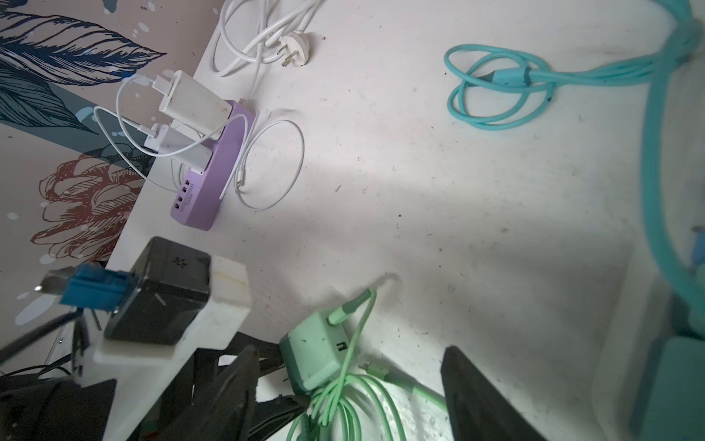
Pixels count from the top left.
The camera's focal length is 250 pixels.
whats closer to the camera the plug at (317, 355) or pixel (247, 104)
the plug at (317, 355)

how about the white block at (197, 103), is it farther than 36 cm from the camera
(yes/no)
no

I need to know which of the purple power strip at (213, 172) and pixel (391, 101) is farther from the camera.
the purple power strip at (213, 172)

